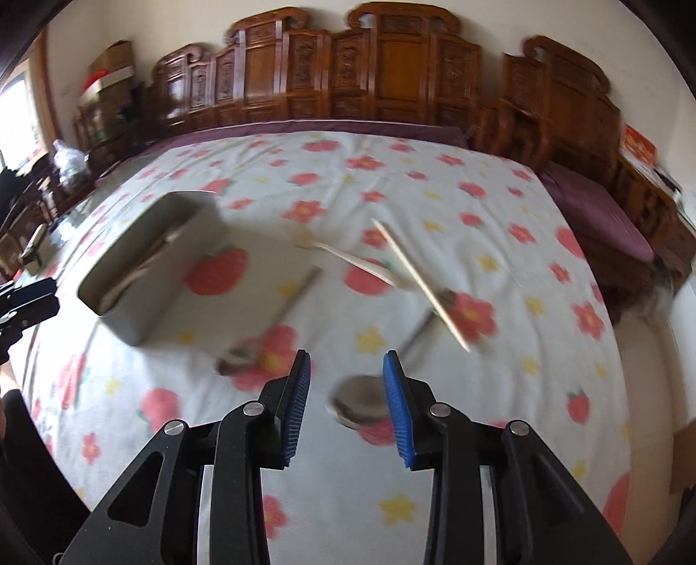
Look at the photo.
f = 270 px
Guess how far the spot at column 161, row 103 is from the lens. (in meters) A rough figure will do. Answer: 1.14
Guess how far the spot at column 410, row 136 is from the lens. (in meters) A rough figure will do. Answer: 0.85
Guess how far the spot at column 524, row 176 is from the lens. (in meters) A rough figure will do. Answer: 0.45
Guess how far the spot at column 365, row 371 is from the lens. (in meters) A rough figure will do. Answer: 0.20
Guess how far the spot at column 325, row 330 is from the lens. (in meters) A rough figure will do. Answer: 0.23
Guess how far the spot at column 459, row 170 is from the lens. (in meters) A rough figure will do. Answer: 0.43
